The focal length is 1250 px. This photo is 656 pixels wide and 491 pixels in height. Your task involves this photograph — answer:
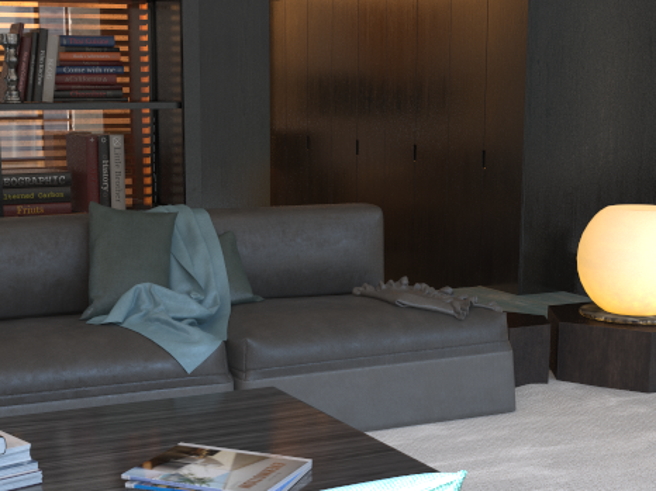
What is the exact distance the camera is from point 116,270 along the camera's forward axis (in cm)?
401

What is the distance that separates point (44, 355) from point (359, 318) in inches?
41.6

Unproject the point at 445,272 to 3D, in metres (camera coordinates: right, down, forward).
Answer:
(0.69, 0.16, 7.42)

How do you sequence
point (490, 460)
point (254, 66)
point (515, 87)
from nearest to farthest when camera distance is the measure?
1. point (490, 460)
2. point (254, 66)
3. point (515, 87)

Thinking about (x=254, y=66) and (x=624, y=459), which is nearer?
(x=624, y=459)

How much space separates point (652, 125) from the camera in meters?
7.06

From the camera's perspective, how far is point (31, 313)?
13.5ft

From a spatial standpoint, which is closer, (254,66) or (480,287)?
(254,66)

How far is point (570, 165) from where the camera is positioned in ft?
22.4

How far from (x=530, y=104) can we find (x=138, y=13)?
6.83ft

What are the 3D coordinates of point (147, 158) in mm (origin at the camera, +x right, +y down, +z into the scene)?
(-916, -439, 6329)

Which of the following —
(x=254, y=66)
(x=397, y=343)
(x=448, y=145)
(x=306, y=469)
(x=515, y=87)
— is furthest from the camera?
(x=448, y=145)

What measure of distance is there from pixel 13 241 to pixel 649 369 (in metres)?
2.31

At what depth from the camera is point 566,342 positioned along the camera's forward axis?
4.75m

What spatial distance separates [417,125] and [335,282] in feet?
10.5

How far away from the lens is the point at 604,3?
6.81 m

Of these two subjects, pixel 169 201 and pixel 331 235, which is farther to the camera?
pixel 169 201

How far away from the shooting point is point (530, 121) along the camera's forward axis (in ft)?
21.9

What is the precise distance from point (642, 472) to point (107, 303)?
1.73m

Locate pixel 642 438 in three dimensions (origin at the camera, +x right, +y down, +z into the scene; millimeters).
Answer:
(1008, 620, 4009)

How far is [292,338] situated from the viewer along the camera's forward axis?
3928 millimetres

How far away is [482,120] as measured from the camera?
23.0ft

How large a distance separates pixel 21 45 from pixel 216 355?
7.99 ft
